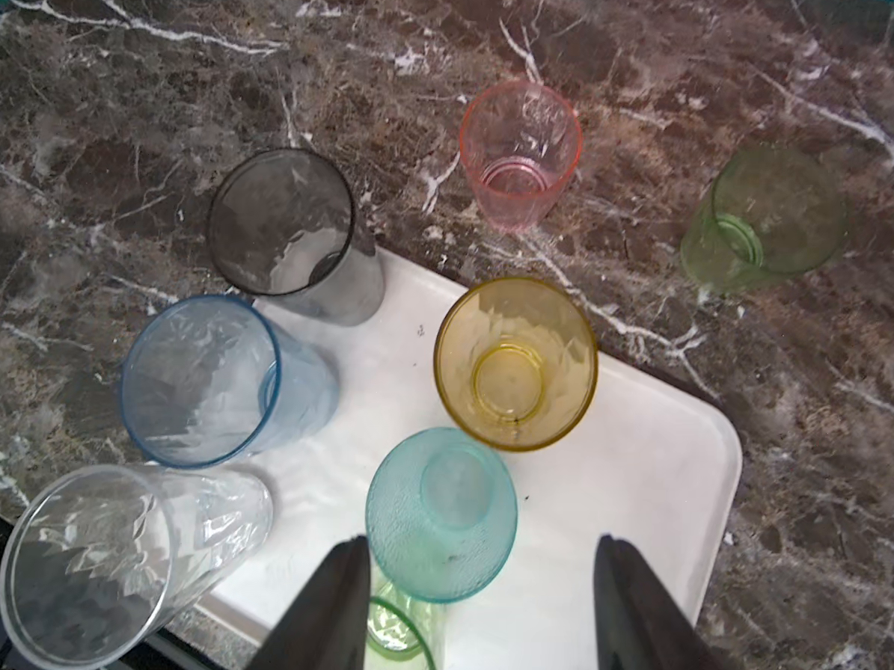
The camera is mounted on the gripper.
Q1. Is the cream tray at column 636, row 462 further left than the gripper is?
A1. no

Q2. How far does the TCP still need to travel forward to reach the level of the cream tray at column 636, row 462? Reply in plain English.
A2. The cream tray at column 636, row 462 is 21.3 cm ahead.

